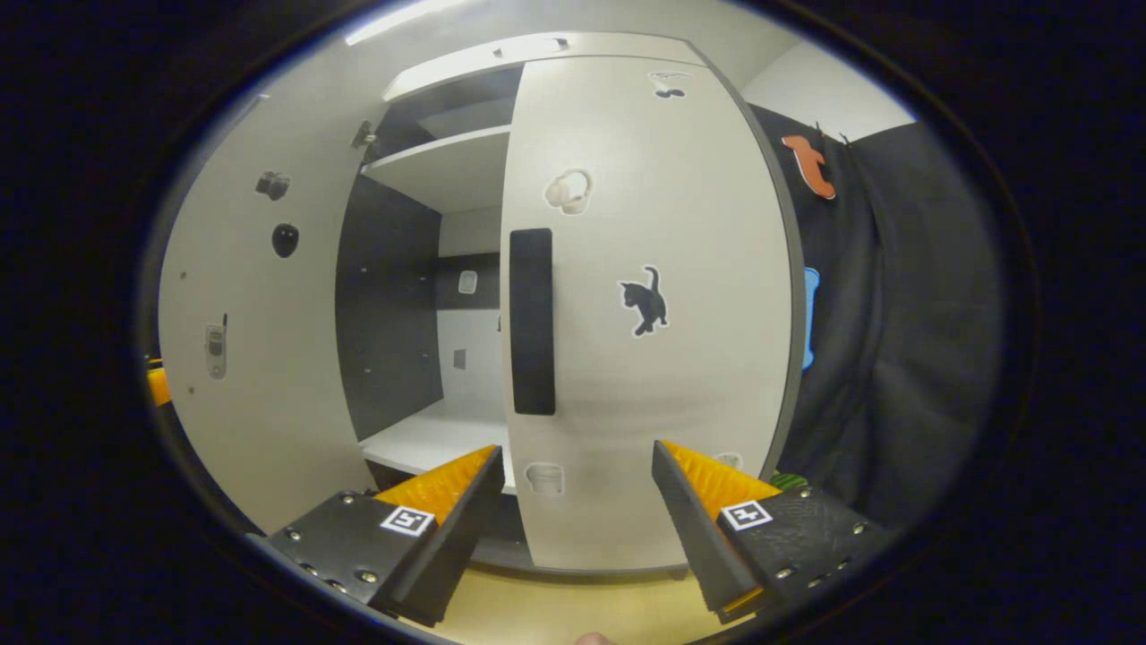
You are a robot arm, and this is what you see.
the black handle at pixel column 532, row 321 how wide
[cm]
3.0cm
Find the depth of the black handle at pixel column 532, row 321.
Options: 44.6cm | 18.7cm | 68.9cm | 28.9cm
18.7cm
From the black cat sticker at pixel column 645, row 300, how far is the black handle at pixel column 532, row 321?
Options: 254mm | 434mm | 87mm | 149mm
87mm
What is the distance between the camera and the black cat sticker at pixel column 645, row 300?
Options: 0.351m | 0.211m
0.211m
